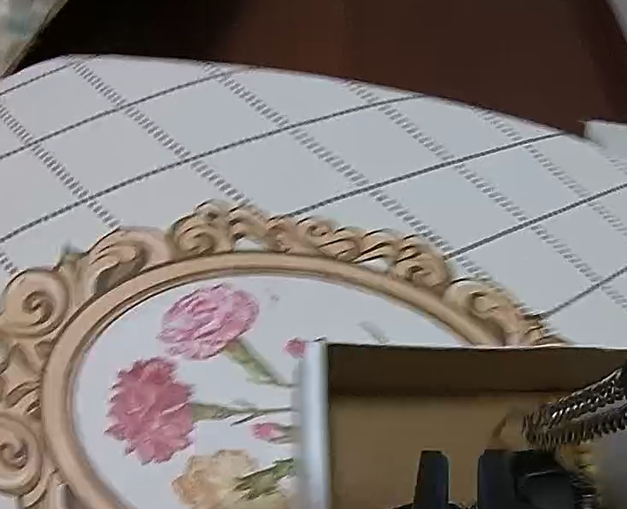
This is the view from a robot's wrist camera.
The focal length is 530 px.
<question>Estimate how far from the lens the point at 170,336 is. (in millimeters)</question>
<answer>The camera is 254 mm from the point at 170,336.</answer>
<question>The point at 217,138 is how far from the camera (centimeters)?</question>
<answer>Approximately 31 cm.</answer>
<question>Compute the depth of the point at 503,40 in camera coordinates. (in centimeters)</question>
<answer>Its depth is about 114 cm.</answer>
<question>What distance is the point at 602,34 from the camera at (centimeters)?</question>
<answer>Depth: 124 cm.</answer>
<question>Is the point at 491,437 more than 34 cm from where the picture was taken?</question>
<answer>No.</answer>
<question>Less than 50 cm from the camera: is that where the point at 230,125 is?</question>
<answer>Yes.</answer>
